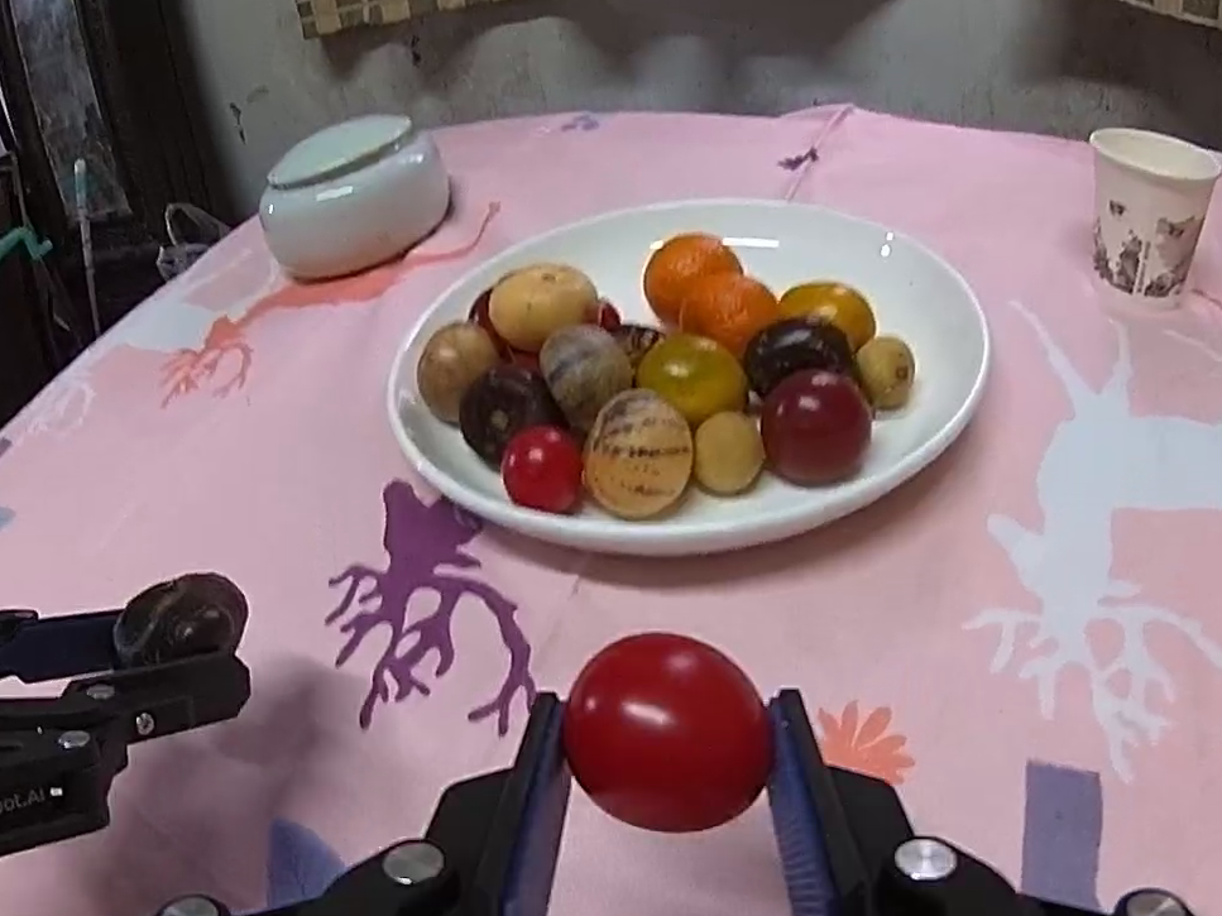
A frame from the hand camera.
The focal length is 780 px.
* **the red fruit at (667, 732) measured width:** 3.1 cm
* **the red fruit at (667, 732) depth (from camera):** 10.6 cm
